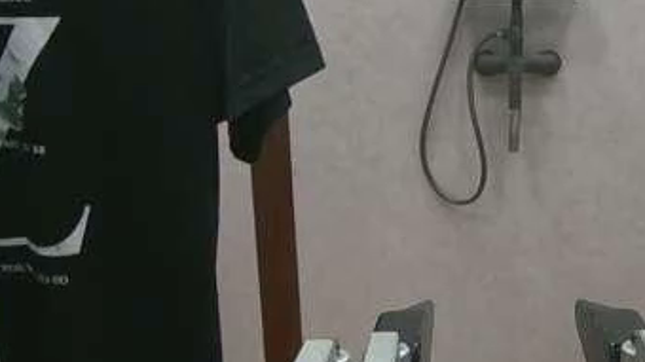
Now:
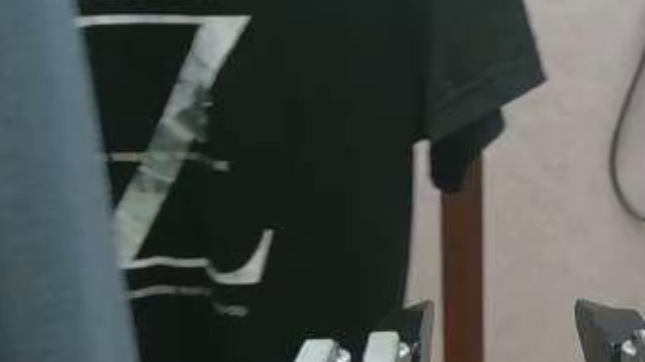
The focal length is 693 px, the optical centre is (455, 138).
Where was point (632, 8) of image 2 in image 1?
[434, 8]
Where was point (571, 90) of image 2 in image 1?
[380, 84]
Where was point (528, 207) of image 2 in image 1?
[349, 198]
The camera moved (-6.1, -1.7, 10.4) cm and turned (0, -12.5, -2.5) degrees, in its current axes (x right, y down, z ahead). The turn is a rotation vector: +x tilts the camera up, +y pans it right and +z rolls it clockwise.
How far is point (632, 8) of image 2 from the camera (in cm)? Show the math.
In image 1: (434, 8)
Lens distortion: small
Corrected for the turn = (434, 8) rotated by (0, 12.5, 2.5) degrees = (593, 8)
Disparity in x = 593 - 632 = -39 px
Pixels from centre = 593 - 455 = 138 px
Depth = (focal length × move right - pixels from centre × move ahead) / disparity = (693 × (-6.1) - 138 × 10.4) / (-39) = (-4227.3 - 1435.2) / (-39) = -5662.5 / (-39) = 145.2 cm
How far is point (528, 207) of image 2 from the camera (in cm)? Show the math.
In image 1: (349, 198)
Lens distortion: small
Corrected for the turn = (349, 198) rotated by (0, 12.5, 2.5) degrees = (499, 196)
Disparity in x = 499 - 528 = -29 px
Pixels from centre = 499 - 455 = 44 px
Depth = (focal length × move right - pixels from centre × move ahead) / disparity = (693 × (-6.1) - 44 × 10.4) / (-29) = (-4227.3 - 457.6) / (-29) = -4684.9 / (-29) = 161.5 cm
